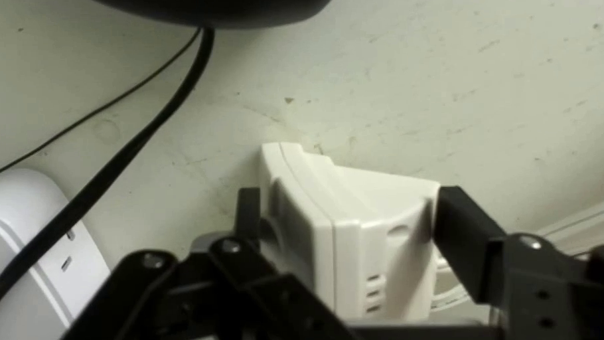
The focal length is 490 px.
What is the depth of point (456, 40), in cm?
18.0
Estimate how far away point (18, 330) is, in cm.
17.3
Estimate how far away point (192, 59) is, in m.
0.180
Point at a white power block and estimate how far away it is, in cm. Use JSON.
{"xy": [350, 216], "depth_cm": 14.5}
